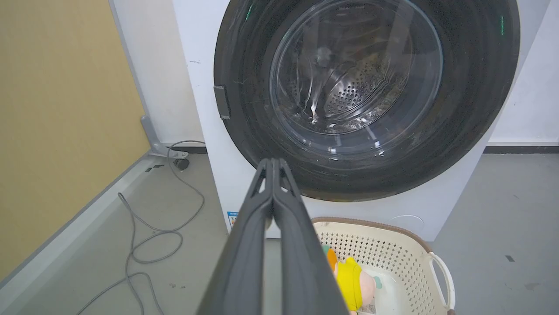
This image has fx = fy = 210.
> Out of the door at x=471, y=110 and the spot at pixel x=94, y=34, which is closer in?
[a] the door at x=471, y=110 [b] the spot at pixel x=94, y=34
[a] the door at x=471, y=110
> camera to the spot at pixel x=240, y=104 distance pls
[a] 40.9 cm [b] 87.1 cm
[a] 40.9 cm
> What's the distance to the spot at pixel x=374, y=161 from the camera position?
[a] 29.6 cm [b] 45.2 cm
[b] 45.2 cm
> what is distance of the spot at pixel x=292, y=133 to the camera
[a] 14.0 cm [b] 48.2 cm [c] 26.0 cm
[b] 48.2 cm
